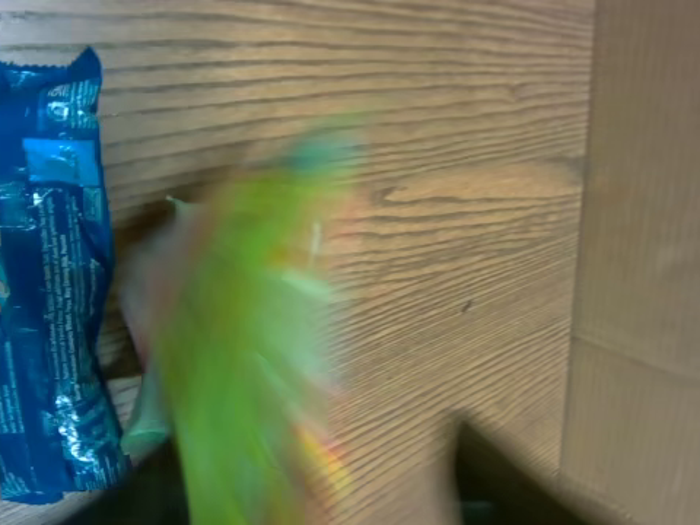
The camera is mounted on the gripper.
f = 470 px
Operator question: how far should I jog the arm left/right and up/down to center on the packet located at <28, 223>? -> 111 mm to the left, then 11 mm up.
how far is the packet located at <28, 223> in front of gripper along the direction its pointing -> 93 mm.
